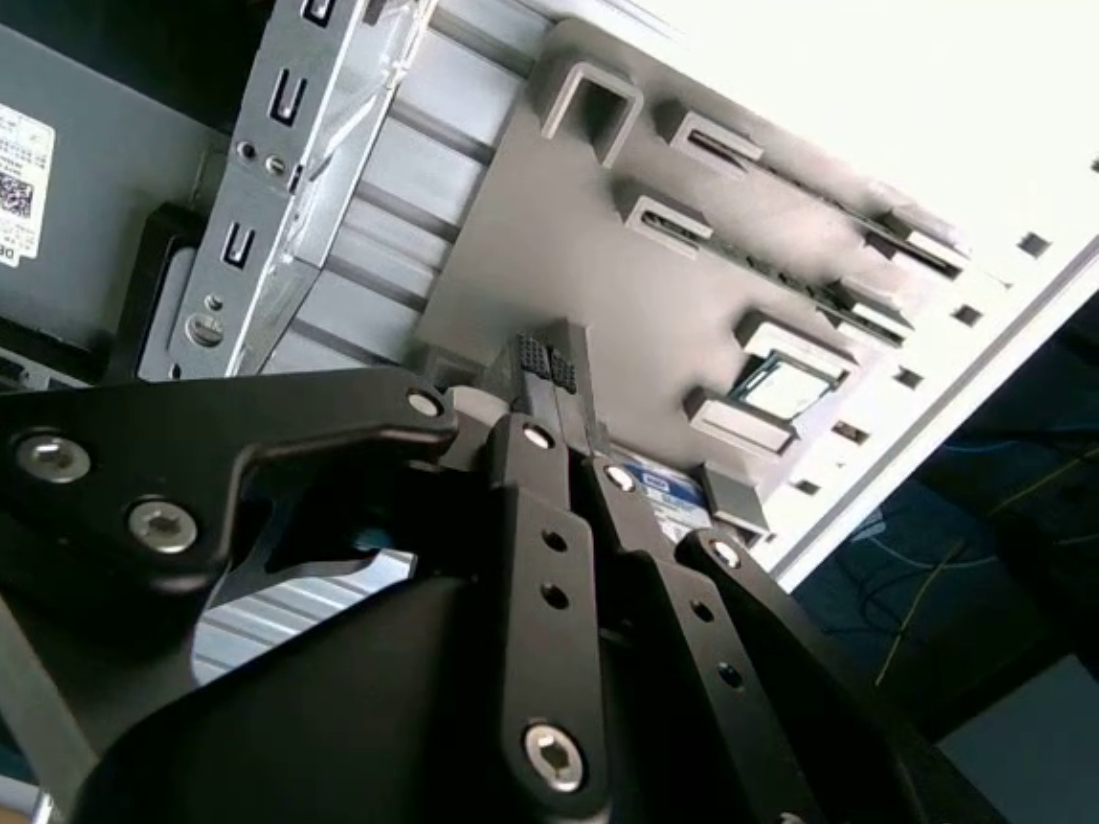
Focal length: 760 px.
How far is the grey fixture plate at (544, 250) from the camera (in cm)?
35.9
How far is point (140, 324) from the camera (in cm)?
20.0
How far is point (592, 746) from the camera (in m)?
0.068
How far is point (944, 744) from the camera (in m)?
1.741
